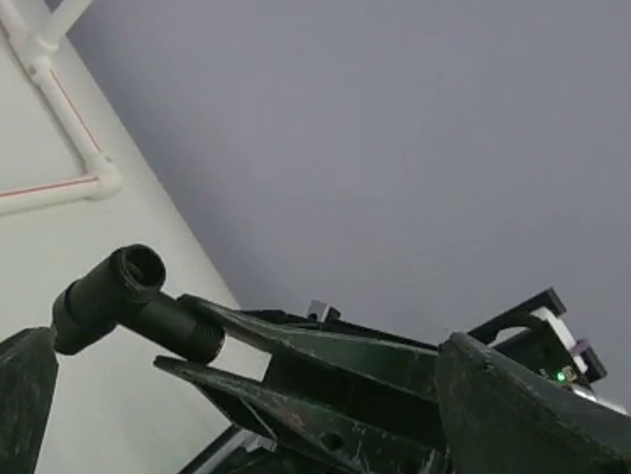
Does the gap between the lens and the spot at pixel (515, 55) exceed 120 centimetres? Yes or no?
No
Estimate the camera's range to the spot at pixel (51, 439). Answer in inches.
21.8 inches
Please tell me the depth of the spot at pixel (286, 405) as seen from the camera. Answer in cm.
27.3 centimetres
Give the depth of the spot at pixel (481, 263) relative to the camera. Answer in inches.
31.6 inches
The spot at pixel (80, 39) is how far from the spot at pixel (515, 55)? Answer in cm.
61.7 centimetres
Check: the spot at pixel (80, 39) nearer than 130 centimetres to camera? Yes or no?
Yes
